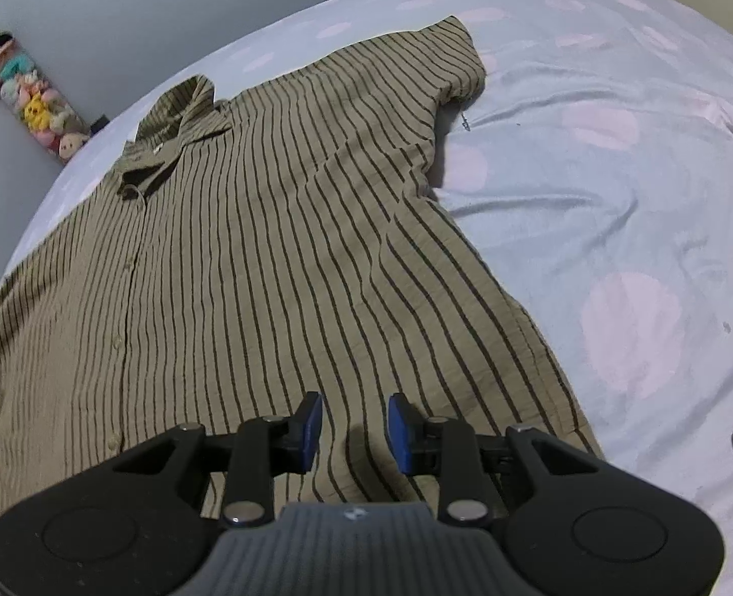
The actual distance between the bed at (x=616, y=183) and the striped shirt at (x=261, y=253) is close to 272 millimetres.
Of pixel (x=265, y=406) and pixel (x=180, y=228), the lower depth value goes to pixel (x=265, y=406).
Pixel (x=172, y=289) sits 291 millimetres from the camera.
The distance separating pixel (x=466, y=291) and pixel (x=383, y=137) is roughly 181 millimetres.
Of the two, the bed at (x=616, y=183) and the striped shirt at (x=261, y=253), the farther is the striped shirt.
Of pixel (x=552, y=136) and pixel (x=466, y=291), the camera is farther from pixel (x=552, y=136).
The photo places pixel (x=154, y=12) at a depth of 1099 millimetres.
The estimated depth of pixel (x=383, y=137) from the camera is 295 millimetres.
